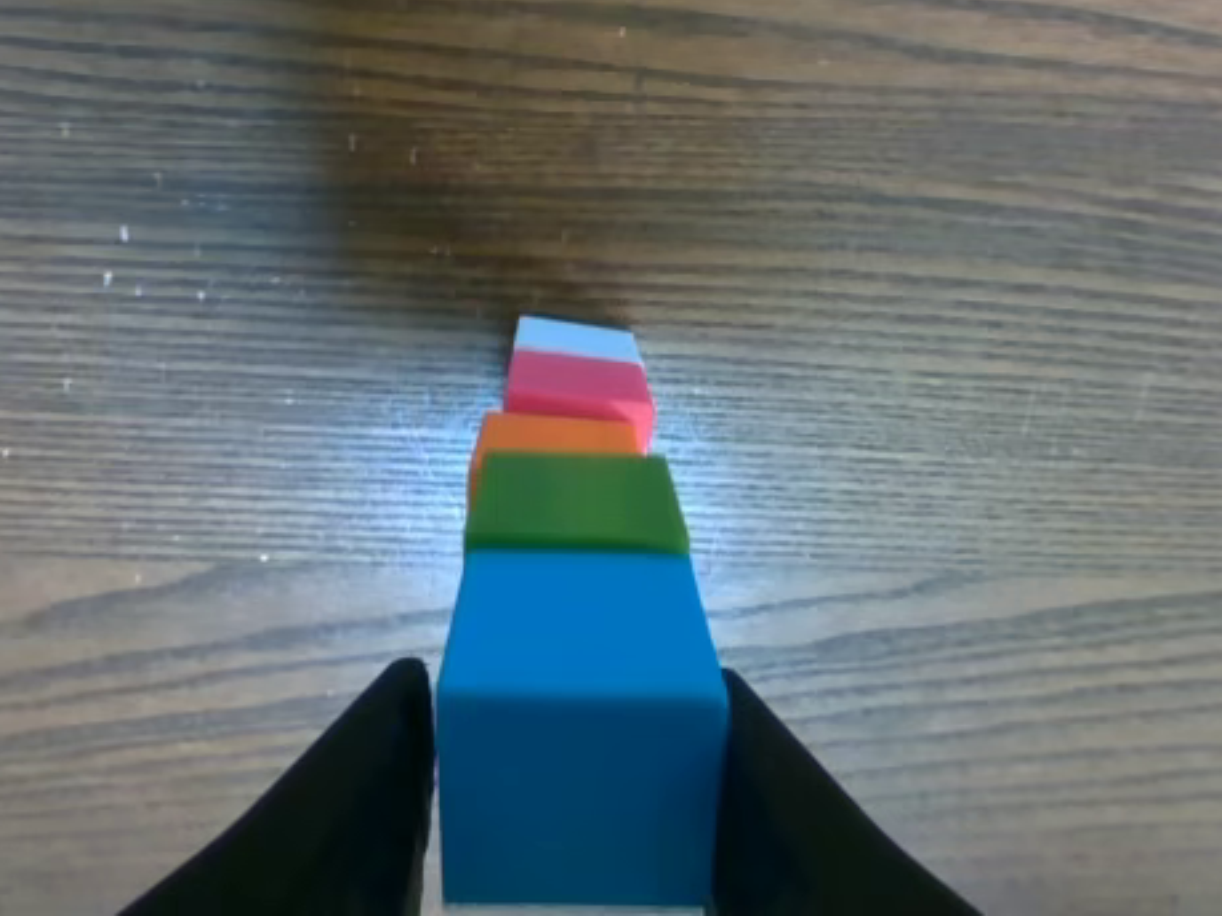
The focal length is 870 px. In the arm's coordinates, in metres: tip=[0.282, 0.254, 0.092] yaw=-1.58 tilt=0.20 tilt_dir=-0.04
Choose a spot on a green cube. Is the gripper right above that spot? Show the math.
Green cube: at (565, 501)
Spot straight below the gripper: (560, 713)
Gap right in the image ≈ 0.001 m
Gap up in the image ≈ 0.019 m
Image right, in the arm's axes = (cos(yaw), sin(yaw)) = (cos(-1.58), sin(-1.58)) = (-0.009, -1.000)
Image up, in the arm's axes = (-sin(yaw), cos(yaw)) = (1.000, -0.009)
Move = gap right × image right + gap up × image up = 0.001 × (-0.009, -1.000) + 0.019 × (1.000, -0.009) = (0.019, -0.001) m
Goal = tip + move = (0.282, 0.254) + (0.019, -0.001) = (0.301, 0.253) m
Length of the move = √(0.019² + (-0.001)²) = 0.019 m
Lined up (within 0.02 m)? 0.019 < 0.02, so yes
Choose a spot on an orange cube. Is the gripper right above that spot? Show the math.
Orange cube: at (512, 432)
Spot straight below the gripper: (560, 713)
Gap right in the image ≈ -0.008 m
Gap up in the image ≈ 0.021 m
Image right, in the arm's axes = (cos(yaw), sin(yaw)) = (cos(-1.58), sin(-1.58)) = (-0.009, -1.000)
Image up, in the arm's axes = (-sin(yaw), cos(yaw)) = (1.000, -0.009)
Move = gap right × image right + gap up × image up = -0.008 × (-0.009, -1.000) + 0.021 × (1.000, -0.009) = (0.021, 0.008) m
Goal = tip + move = (0.282, 0.254) + (0.021, 0.008) = (0.303, 0.262) m
Length of the move = √(0.021² + 0.008²) = 0.022 m
Lined up (within 0.02 m)? 0.022 ≥ 0.02, so no
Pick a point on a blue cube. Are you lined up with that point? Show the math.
Blue cube: at (581, 693)
Spot straight below the gripper: (560, 713)
Gap right in the image ≈ 0.002 m
Gap up in the image ≈ 0.015 m
Image right, in the arm's axes = (cos(yaw), sin(yaw)) = (cos(-1.58), sin(-1.58)) = (-0.009, -1.000)
Image up, in the arm's axes = (-sin(yaw), cos(yaw)) = (1.000, -0.009)
Move = gap right × image right + gap up × image up = 0.002 × (-0.009, -1.000) + 0.015 × (1.000, -0.009) = (0.015, -0.002) m
Goal = tip + move = (0.282, 0.254) + (0.015, -0.002) = (0.297, 0.252) m
Length of the move = √(0.015² + (-0.002)²) = 0.015 m
Lined up (within 0.02 m)? 0.015 < 0.02, so yes
